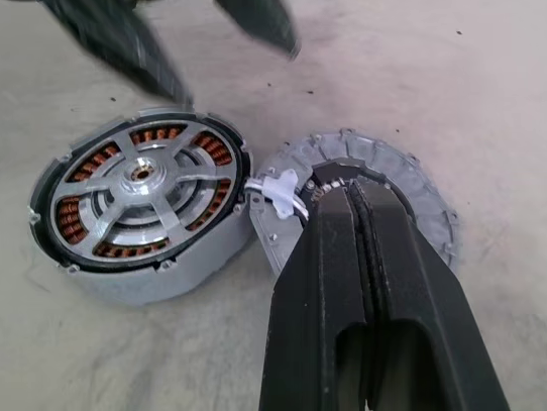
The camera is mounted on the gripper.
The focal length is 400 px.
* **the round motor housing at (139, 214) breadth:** 8.3 centimeters
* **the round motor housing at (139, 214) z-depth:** 15.4 centimeters
